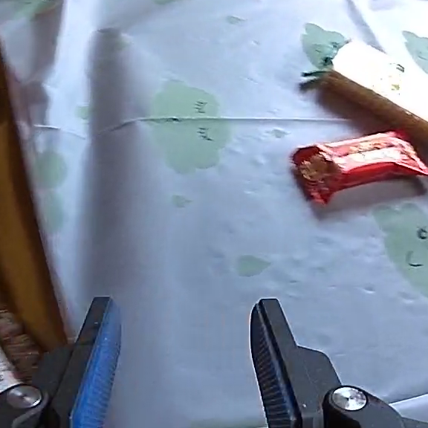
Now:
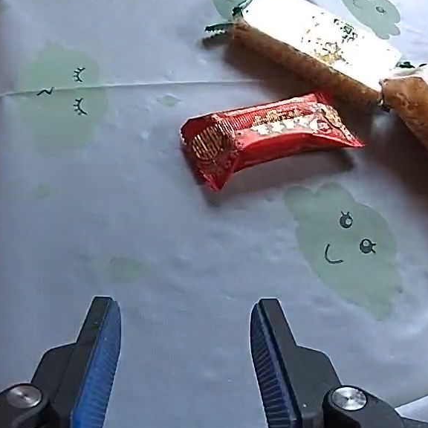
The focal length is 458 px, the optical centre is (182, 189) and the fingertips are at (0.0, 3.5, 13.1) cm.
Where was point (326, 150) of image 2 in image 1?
[405, 177]
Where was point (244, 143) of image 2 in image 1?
[345, 168]
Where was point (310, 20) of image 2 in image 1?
[385, 69]
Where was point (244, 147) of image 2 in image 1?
[345, 171]
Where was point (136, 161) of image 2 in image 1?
[256, 180]
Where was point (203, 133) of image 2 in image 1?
[311, 159]
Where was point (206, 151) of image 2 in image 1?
[314, 174]
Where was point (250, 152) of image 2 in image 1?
[350, 176]
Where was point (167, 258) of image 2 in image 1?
[285, 257]
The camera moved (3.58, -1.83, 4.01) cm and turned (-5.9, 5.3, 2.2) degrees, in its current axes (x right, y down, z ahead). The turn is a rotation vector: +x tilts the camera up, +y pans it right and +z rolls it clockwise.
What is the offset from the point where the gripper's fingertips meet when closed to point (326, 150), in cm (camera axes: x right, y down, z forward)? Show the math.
Same point in image 1: (405, 177)
Lens distortion: too large to triangulate
Estimated depth ≈ 21.1 cm
Right of the camera ≈ 6.9 cm
Down from the camera ≈ -1.9 cm
Offset = (right, down, depth) - fingertips = (6.9, -1.9, 21.1) - (0.0, 3.5, 13.1) = (6.9, -5.4, 8.0) cm
If I closed now, would that point be between the fingertips? no
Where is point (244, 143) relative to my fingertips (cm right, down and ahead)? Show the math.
Same point in image 1: (345, 168)
Lens distortion: too large to triangulate
Estimated depth ≈ 18.9 cm
Right of the camera = (x - centre x) · depth / focal length = (244 - 182) · 18.9 / 458 = 2.6 cm
Down from the camera = (y - centre y) · depth / focal length = (143 - 189) · 18.9 / 458 = -1.9 cm
Offset = (right, down, depth) - fingertips = (2.6, -1.9, 18.9) - (0.0, 3.5, 13.1) = (2.6, -5.4, 5.8) cm
If I closed now, would that point be between the fingertips? no
